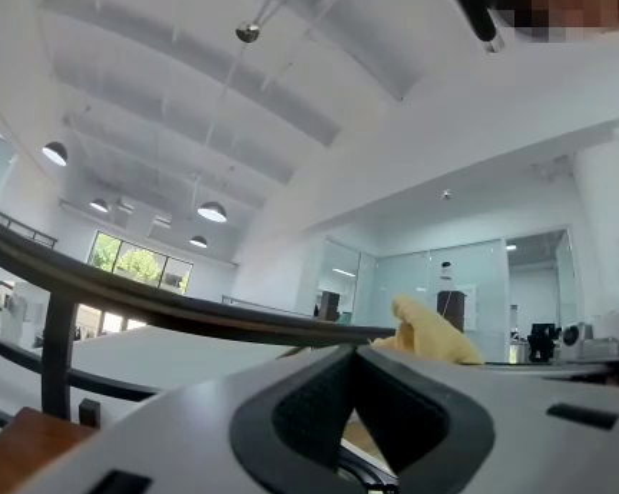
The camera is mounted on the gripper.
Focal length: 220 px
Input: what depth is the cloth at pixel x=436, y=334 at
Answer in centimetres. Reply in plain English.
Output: The camera sees the cloth at pixel x=436, y=334 at a depth of 10.6 centimetres.
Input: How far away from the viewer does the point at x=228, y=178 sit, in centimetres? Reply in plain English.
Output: The point at x=228, y=178 sits 491.3 centimetres from the camera.
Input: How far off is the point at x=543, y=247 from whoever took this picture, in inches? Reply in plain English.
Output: The range from the camera to the point at x=543, y=247 is 86.3 inches.
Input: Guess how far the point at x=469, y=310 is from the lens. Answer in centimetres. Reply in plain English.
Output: The camera sees the point at x=469, y=310 at a depth of 267.5 centimetres.
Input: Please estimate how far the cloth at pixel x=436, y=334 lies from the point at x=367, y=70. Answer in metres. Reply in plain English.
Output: The segment joining the cloth at pixel x=436, y=334 and the point at x=367, y=70 has a length of 2.930 metres.
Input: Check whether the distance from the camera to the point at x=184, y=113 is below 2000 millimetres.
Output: no
